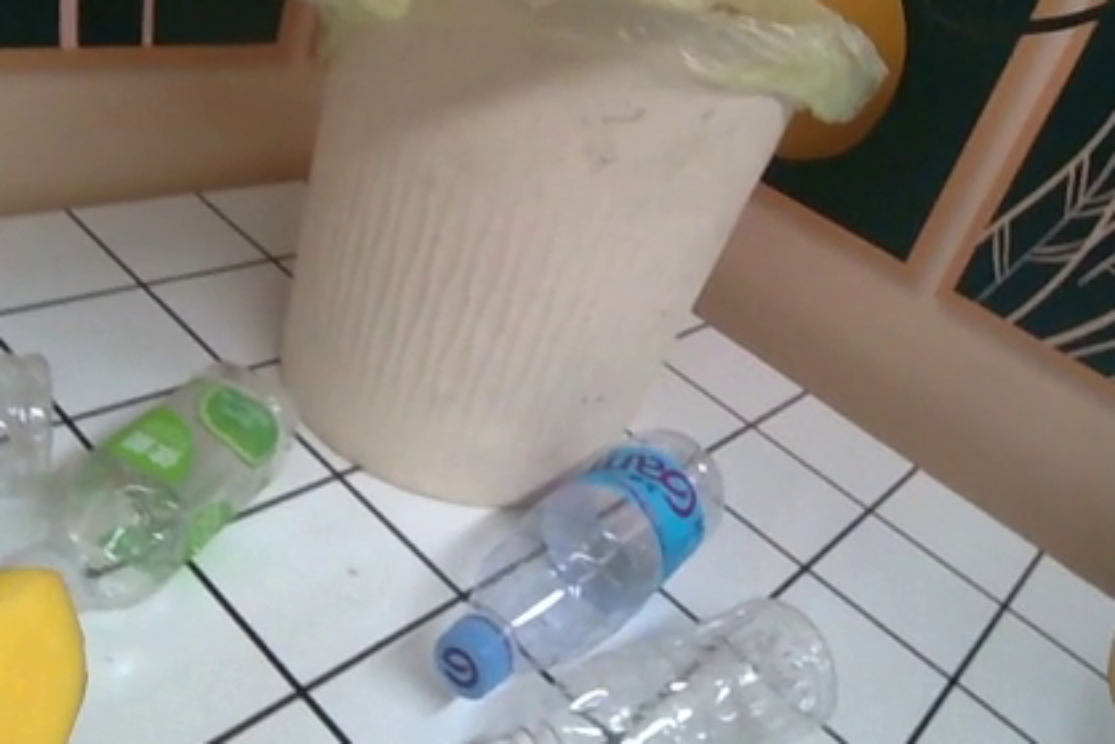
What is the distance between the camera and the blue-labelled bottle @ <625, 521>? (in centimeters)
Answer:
About 51.1 centimeters from the camera.
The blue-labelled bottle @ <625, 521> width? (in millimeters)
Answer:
The blue-labelled bottle @ <625, 521>: about 70 millimeters.
